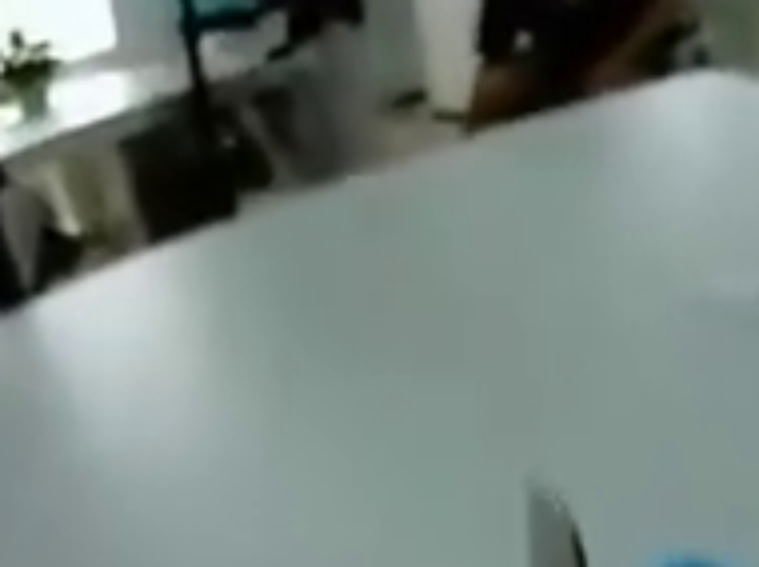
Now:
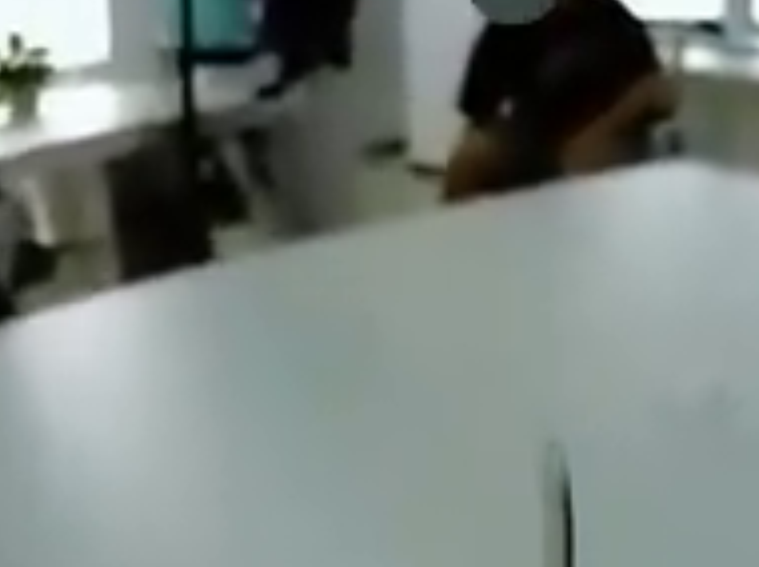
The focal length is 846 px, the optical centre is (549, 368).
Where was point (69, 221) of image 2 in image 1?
[93, 208]
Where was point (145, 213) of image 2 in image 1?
[167, 189]
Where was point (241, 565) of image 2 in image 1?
[275, 519]
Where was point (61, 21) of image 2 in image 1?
[61, 15]
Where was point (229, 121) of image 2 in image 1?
[242, 87]
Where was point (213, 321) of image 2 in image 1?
[235, 277]
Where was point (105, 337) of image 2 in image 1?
[125, 305]
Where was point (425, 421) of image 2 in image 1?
[459, 352]
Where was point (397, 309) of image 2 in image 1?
[423, 244]
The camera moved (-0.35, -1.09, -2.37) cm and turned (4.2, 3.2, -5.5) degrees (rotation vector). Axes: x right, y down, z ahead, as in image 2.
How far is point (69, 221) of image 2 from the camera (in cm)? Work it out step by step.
Same point in image 1: (93, 208)
Lens distortion: too large to triangulate
Depth by eye ≈ 243.4 cm
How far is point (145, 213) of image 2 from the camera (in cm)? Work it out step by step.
Same point in image 1: (167, 189)
Lens distortion: too large to triangulate
Depth by eye ≈ 238.5 cm
